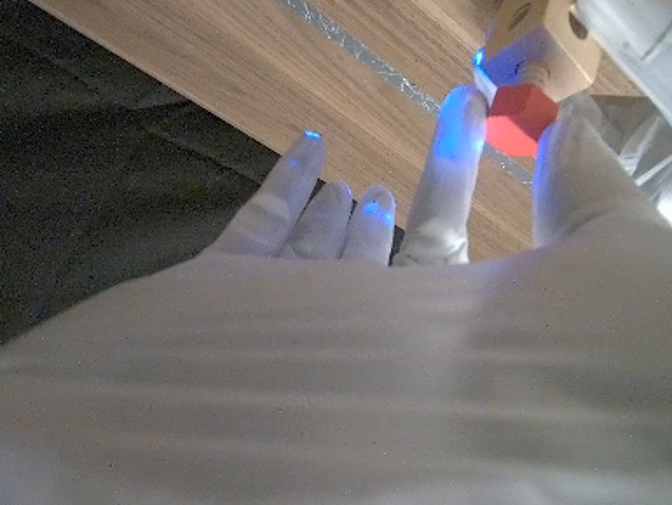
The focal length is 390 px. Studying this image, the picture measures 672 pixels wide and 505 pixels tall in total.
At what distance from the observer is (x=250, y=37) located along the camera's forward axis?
39.0cm

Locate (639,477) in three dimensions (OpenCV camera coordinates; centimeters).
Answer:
(3.6, 2.5, 4.3)

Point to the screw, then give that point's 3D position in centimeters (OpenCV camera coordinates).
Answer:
(515, 117), at (5.8, -4.0, 11.8)

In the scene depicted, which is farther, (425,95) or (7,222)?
(7,222)

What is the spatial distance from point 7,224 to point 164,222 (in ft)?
0.491

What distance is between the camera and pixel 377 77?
370 mm

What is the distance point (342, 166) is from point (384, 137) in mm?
105

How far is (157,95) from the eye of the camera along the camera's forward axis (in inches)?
20.67

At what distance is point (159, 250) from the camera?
508mm

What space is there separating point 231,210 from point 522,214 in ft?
1.282

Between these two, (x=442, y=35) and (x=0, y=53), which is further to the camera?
(x=0, y=53)

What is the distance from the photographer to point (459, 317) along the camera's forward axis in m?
0.061

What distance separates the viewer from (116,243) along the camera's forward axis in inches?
19.34

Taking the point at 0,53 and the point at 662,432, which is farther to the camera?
the point at 0,53

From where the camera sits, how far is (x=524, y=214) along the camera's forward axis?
1.578ft

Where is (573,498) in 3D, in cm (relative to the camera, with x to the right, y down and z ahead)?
(2.9, 2.7, 4.5)

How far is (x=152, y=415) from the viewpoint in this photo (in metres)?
0.060

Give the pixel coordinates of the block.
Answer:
[555,6]
